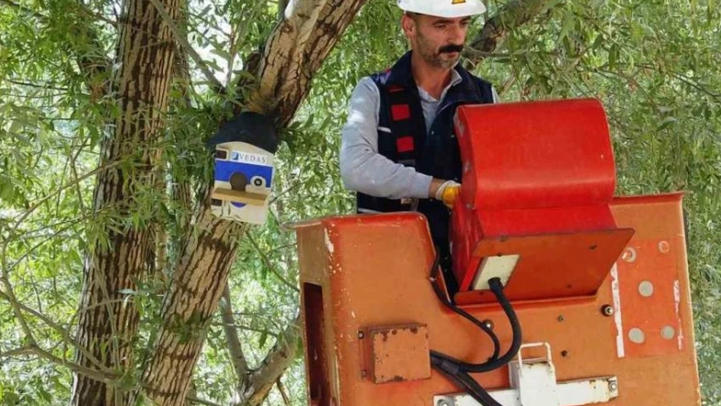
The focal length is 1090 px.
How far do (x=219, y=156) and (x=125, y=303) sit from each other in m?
1.69

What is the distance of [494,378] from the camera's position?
2.44 meters

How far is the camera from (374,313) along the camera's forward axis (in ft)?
7.88

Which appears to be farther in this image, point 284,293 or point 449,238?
point 284,293

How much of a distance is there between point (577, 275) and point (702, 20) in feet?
11.7

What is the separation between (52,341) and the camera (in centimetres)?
591

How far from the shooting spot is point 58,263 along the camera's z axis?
16.0ft

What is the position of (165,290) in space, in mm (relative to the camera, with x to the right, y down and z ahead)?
(-836, 377, 4660)

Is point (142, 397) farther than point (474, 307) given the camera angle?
Yes

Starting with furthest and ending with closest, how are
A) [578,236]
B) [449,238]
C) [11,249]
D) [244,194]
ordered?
1. [11,249]
2. [244,194]
3. [449,238]
4. [578,236]

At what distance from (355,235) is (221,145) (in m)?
1.02

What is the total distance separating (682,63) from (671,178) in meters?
0.68

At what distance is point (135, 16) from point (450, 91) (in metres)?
2.19

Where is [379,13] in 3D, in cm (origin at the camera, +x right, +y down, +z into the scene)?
(9, -88, 501)

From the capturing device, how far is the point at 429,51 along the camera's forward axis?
10.4 feet

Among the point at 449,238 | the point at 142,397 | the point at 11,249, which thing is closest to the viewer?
the point at 449,238

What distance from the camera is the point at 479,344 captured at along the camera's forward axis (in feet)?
8.05

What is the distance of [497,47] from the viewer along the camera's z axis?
4.76m

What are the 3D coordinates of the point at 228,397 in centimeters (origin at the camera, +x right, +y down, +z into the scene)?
(-84, 124, 695)

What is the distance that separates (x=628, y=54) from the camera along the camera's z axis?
4.71 meters

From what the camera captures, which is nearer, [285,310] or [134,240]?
[134,240]

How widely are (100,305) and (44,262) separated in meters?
0.38

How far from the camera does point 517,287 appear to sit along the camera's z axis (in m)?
2.44
